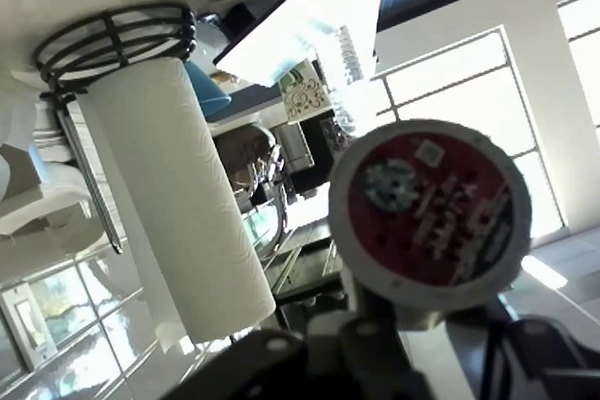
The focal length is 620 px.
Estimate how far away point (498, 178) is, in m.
0.142
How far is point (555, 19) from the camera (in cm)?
420.9
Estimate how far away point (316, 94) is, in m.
1.019
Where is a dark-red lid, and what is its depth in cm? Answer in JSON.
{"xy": [435, 209], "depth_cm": 14.0}
